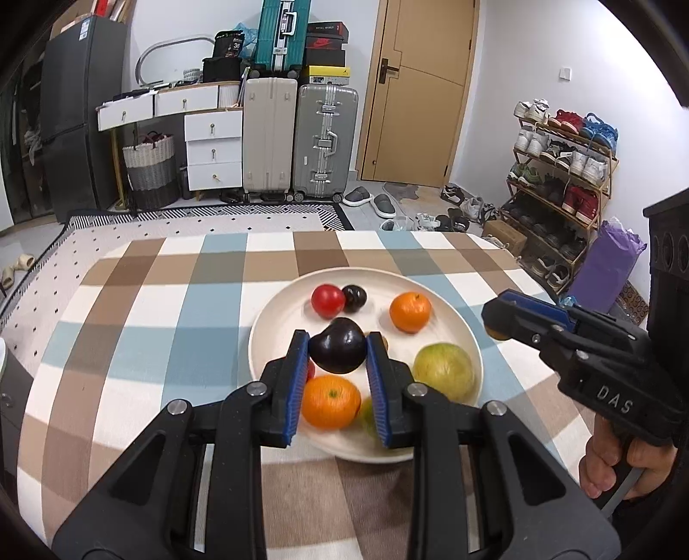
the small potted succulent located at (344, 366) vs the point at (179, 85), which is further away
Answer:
no small potted succulent visible
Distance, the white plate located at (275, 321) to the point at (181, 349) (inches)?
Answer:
5
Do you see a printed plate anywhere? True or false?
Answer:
false
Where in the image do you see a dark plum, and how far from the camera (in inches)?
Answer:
(337, 350), 4 inches
